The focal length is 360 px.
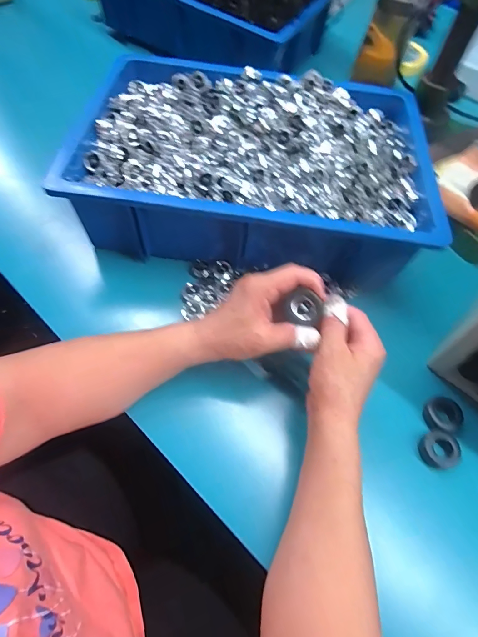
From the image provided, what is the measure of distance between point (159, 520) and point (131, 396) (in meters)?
0.250

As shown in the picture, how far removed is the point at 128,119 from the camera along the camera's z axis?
0.486m

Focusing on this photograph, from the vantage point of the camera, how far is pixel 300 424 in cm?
38.8

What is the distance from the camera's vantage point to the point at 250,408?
0.399 metres

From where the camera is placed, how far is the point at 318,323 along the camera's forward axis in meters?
0.347

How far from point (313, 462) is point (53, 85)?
1.196 meters

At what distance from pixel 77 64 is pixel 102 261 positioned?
80.2cm

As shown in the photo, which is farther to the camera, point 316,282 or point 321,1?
point 321,1

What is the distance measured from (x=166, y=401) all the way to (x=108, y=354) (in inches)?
3.32

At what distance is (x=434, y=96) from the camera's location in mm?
593

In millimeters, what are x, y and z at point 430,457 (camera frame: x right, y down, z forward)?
(198, 144, 374)

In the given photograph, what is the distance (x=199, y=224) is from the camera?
414mm

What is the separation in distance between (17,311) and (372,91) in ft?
2.401

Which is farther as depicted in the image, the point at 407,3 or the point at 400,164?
the point at 407,3

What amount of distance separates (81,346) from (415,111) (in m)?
0.566

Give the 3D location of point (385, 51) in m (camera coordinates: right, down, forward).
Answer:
(0.285, -0.518, 0.700)

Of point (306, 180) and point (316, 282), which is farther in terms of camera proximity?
point (306, 180)

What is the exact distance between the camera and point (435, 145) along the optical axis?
0.583 metres

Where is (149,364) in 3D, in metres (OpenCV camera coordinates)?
(-0.088, 0.045, 0.354)

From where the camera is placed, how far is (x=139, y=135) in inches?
18.57

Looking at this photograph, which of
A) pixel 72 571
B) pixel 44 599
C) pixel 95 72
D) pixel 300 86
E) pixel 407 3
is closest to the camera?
pixel 44 599

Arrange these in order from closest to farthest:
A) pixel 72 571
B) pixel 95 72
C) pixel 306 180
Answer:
pixel 72 571 < pixel 306 180 < pixel 95 72

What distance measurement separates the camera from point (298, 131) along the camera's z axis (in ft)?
1.609
